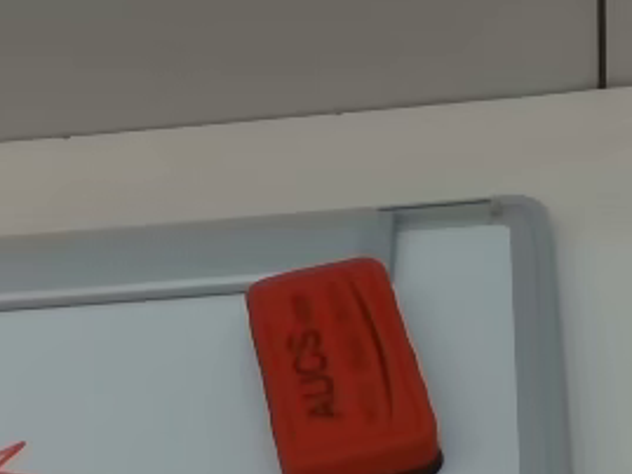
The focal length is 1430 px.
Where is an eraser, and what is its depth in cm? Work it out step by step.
Location: (344, 378)
Endpoints: (266, 396), (417, 362)
Apparent size = √((417 − 266)² + (396 − 362)²) = 155 px
True size ≈ 5.6 cm
Depth = focal length × true size / apparent size = 1430 × 5.6 / 155 = 51.7 cm
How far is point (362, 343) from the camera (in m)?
0.529
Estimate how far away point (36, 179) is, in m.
0.667
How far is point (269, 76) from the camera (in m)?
0.668
